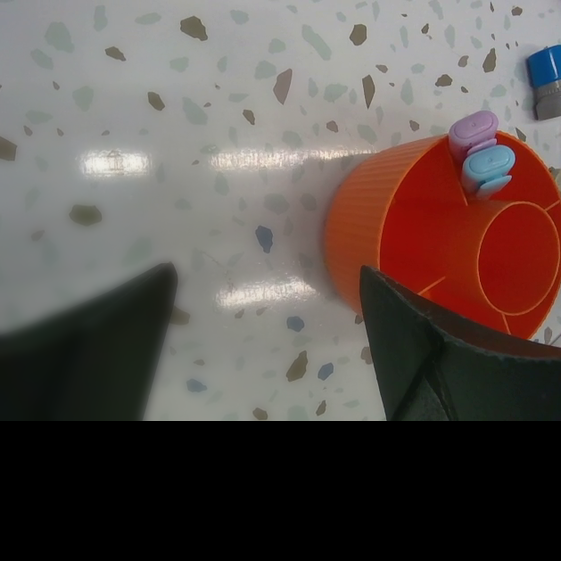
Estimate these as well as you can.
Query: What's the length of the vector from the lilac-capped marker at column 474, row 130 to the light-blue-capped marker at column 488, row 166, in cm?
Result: About 2 cm.
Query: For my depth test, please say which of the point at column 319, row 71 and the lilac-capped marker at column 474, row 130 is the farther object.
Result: That's the point at column 319, row 71.
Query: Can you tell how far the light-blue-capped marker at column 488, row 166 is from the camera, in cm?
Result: Depth: 17 cm.
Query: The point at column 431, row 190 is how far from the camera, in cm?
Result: Roughly 23 cm.
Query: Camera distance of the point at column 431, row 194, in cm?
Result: 23 cm.
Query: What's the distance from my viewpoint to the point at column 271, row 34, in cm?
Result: About 26 cm from the camera.
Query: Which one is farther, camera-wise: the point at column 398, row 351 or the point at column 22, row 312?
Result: The point at column 22, row 312 is farther.
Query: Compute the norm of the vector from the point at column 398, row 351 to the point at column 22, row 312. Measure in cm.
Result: Roughly 23 cm in a straight line.
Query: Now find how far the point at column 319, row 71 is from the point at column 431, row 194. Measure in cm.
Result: roughly 13 cm
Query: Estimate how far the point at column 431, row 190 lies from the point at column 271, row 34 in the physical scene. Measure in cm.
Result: ~16 cm
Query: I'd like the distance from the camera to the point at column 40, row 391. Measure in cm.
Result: It's roughly 6 cm from the lens.
